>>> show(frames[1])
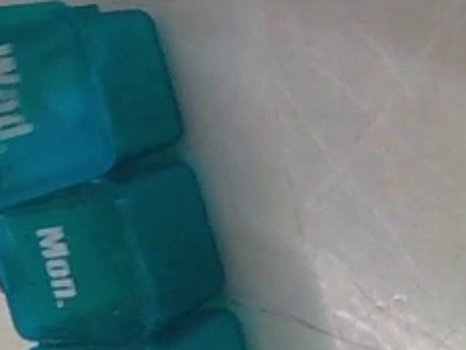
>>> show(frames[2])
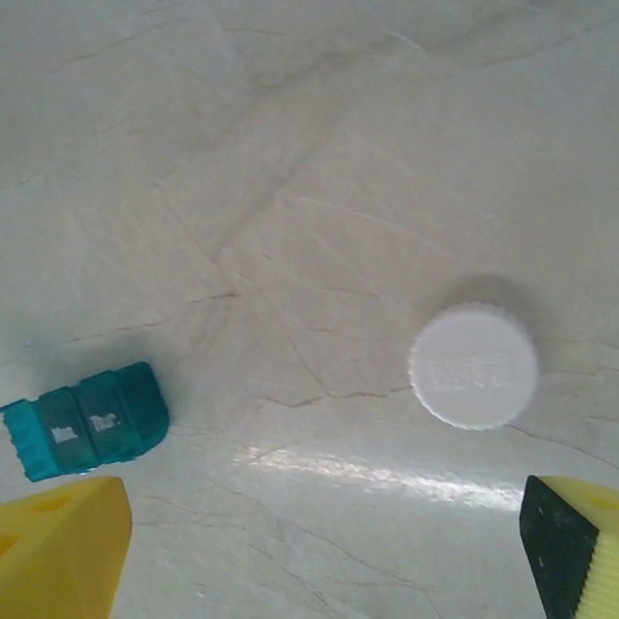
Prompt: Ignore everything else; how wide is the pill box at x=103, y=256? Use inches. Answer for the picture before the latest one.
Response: I'd say 1.1 in.

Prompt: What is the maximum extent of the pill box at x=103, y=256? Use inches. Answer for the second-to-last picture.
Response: close to 1.6 in

